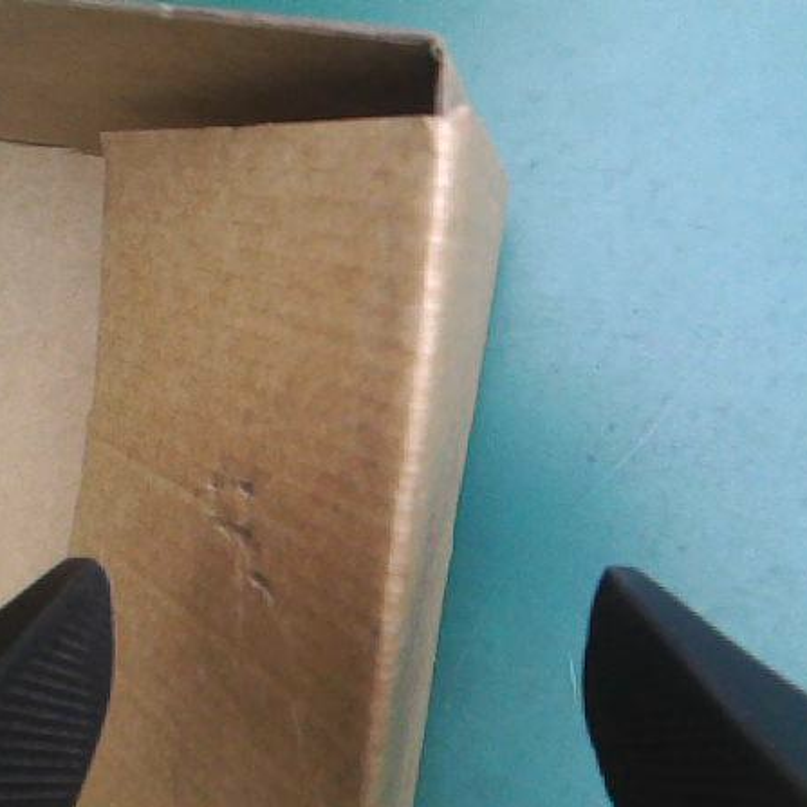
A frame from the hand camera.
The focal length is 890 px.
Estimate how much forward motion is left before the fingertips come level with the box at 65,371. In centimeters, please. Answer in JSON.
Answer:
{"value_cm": 14}
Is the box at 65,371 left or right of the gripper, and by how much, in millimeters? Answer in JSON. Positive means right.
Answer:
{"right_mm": -80}
